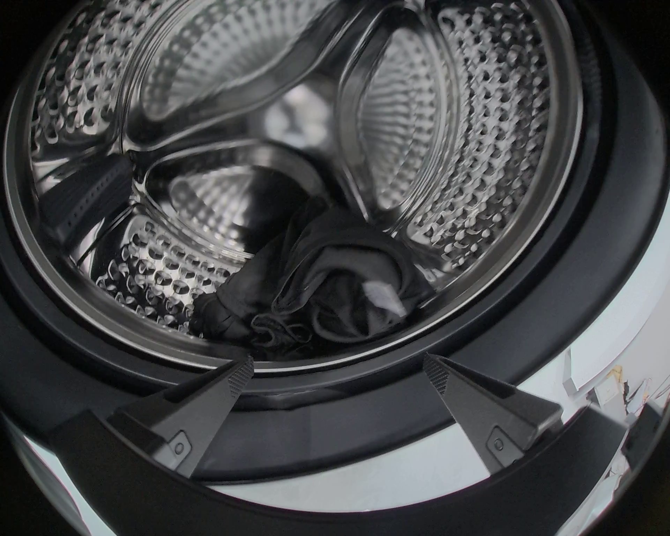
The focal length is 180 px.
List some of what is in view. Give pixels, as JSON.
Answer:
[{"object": "drum", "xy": [489, 139]}]

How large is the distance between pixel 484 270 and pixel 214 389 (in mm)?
197

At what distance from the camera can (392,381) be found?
0.124 metres

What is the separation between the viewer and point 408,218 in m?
0.331

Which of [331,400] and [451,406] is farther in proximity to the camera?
[331,400]

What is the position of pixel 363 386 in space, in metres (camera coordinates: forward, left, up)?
(0.123, -0.022, -0.091)

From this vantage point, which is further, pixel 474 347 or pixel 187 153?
pixel 187 153

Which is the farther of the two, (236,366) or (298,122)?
(298,122)

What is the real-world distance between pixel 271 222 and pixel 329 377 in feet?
0.779

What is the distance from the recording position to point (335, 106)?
0.549ft

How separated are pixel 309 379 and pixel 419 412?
8.3cm

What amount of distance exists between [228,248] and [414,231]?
0.322 meters

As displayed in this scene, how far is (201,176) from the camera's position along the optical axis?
196 millimetres

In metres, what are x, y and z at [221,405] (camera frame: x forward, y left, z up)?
(0.061, 0.051, -0.063)

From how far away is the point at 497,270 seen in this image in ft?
0.382

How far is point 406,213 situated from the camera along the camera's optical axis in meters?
0.327

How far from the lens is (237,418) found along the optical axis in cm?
8.4

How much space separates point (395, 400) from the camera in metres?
0.112
